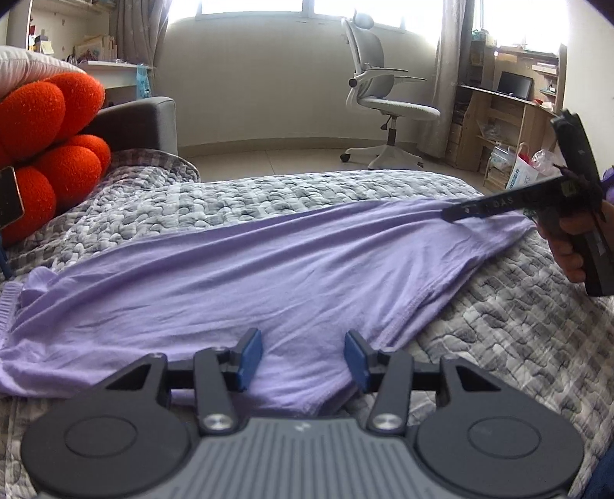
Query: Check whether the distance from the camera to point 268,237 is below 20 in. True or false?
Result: true
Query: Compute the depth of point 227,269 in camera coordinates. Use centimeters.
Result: 20.4 cm
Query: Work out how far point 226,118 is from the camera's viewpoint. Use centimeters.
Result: 185.7 cm
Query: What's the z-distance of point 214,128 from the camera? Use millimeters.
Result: 1873 mm
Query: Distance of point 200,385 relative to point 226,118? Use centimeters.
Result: 210.0 cm
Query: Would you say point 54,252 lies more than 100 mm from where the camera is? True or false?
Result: true
